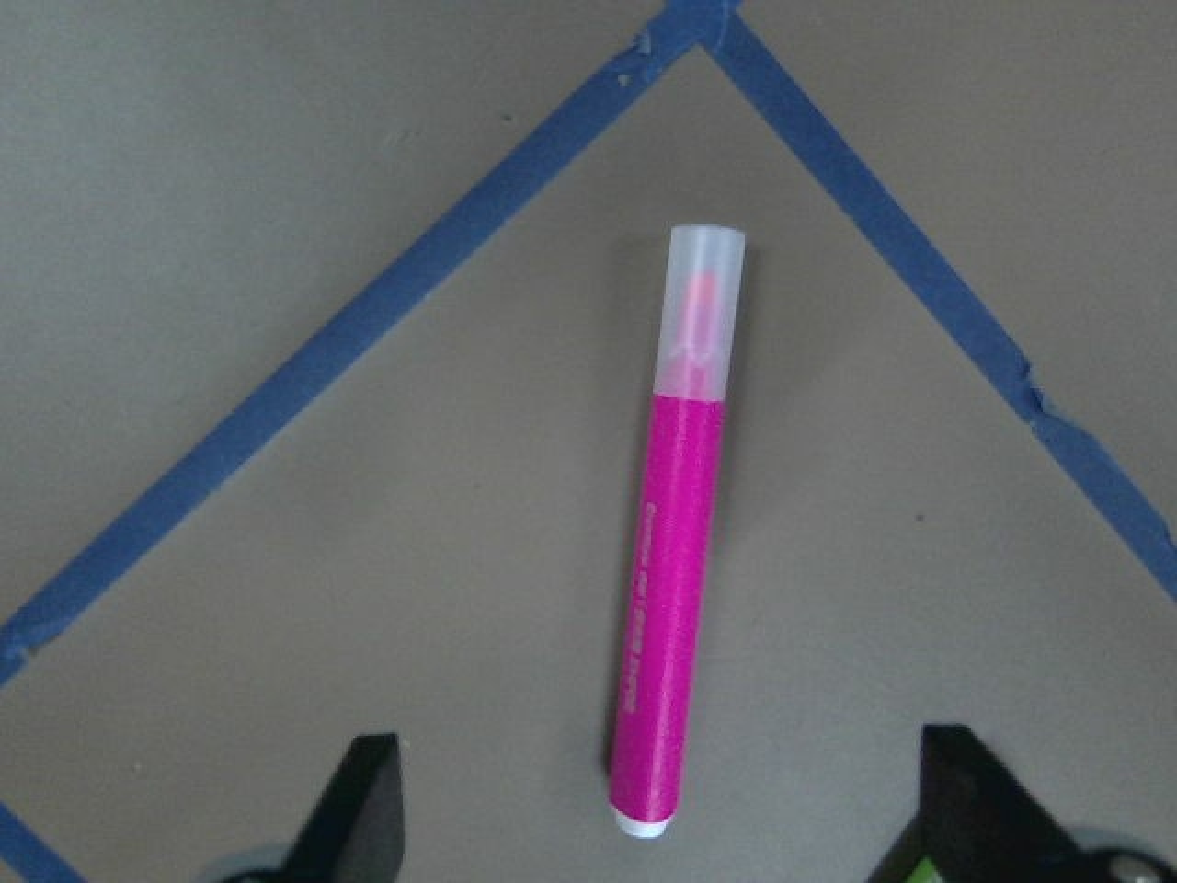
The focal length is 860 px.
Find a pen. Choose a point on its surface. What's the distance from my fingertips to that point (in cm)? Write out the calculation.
Where the fingertips would meet: pixel (655, 749), depth ≈ 16.0 cm
Pen: pixel (672, 628), depth ≈ 18.4 cm
Forward = object depth - fingertip depth = 18.4 - 16.0 = 2.4 cm
Right of the fingertips ≈ 0.5 cm
Down from the fingertips ≈ -1.7 cm
Total distance = √(forward² + right² + down²) = √(2.4² + 0.5² + (-1.7)²) = 3.0 cm
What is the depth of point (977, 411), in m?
0.189
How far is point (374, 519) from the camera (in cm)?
18.9
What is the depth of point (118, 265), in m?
0.182
